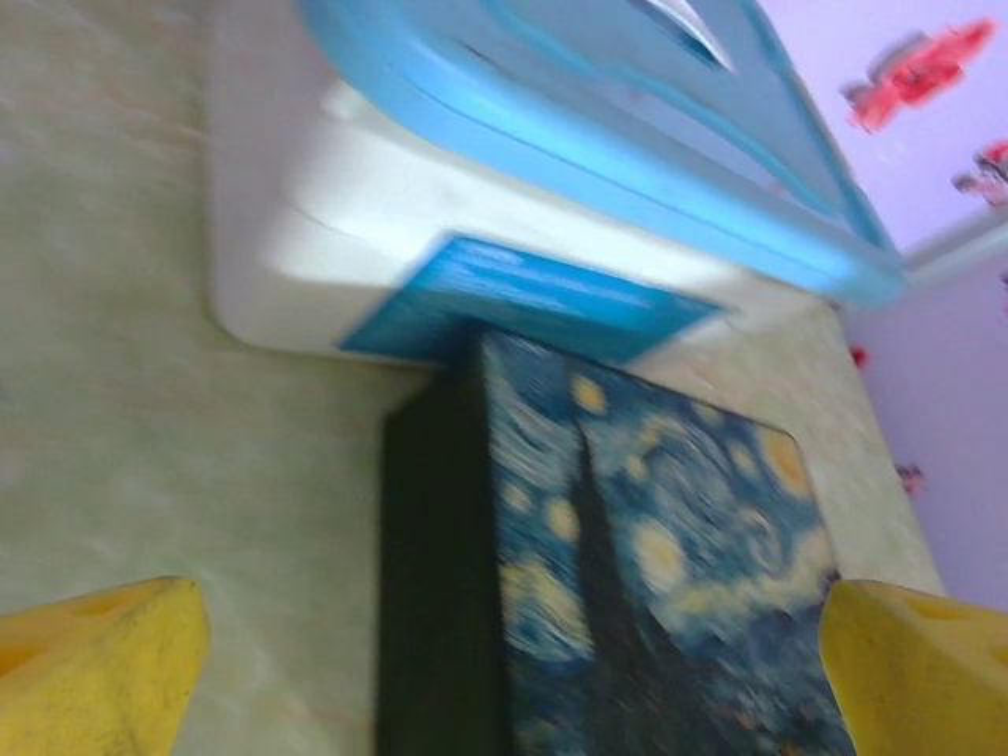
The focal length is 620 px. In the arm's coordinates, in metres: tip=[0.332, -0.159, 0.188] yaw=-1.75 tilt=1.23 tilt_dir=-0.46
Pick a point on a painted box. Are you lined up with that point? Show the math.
Painted box: pixel (607, 555)
Spot straight below the gripper: (196, 697)
Error right in the image ≈ 0.114 m
Error up in the image ≈ 0.051 m
Image right, in the arm's axes = (cos(yaw), sin(yaw)) = (cos(-1.75), sin(-1.75)) = (-0.178, -0.984)
Image up, in the arm's axes = (-sin(yaw), cos(yaw)) = (0.984, -0.178)
Move = error right · image right + error up · image up = 0.114 · (-0.178, -0.984) + 0.051 · (0.984, -0.178) = (0.030, -0.121) m
Goal = tip + move = (0.332, -0.159) + (0.030, -0.121) = (0.362, -0.280) m
Distance to move = √(0.030² + (-0.121)²) = 0.125 m
Lined up (within 0.02 m)? 0.125 ≥ 0.02, so no
